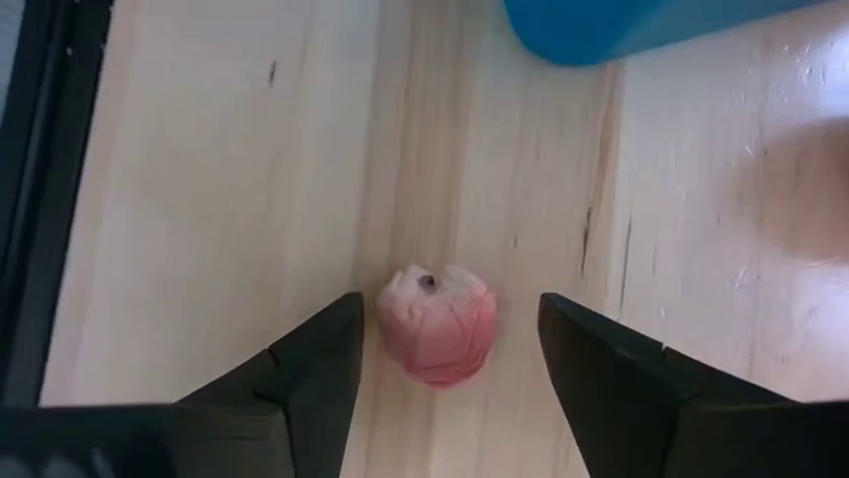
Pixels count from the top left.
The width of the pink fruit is 2.6 centimetres.
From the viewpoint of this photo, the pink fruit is 9.2 centimetres away.
